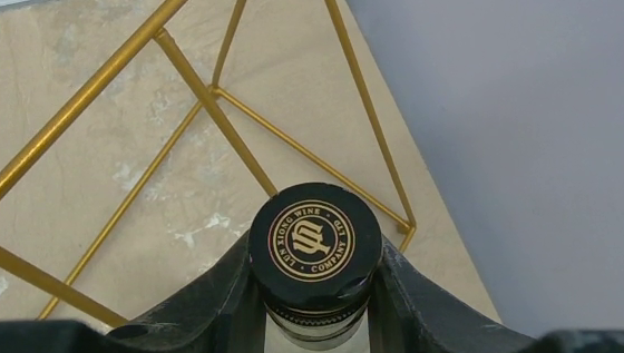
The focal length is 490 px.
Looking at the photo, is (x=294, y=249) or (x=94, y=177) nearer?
(x=294, y=249)

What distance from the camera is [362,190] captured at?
1.322 feet

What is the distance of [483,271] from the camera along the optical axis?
1.466 feet

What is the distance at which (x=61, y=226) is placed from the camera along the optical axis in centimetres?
32.5

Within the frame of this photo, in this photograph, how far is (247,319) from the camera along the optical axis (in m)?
0.098

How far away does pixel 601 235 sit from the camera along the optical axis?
33.5 centimetres

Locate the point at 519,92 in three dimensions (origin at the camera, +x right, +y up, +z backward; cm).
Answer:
(15.3, 6.2, -35.3)

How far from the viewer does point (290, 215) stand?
0.359 feet

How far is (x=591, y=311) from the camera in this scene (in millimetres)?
364

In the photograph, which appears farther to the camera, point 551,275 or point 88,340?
point 551,275

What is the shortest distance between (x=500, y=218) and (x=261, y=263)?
0.353 m

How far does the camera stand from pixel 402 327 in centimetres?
8.2

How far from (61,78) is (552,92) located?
0.345 meters

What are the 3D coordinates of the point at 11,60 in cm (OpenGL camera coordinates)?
(-20.9, 8.1, -34.0)

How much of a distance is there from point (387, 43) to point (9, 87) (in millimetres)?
309

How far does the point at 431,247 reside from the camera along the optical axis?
41.7 cm

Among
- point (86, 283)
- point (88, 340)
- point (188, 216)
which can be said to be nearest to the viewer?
point (88, 340)

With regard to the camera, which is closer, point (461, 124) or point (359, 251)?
point (359, 251)

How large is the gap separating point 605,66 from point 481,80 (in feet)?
0.327

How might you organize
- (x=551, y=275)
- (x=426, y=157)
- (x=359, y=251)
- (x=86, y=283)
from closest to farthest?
(x=359, y=251) < (x=86, y=283) < (x=551, y=275) < (x=426, y=157)

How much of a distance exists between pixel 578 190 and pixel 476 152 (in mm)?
93

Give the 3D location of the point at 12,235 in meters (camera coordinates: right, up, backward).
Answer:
(-0.194, -0.038, -0.315)
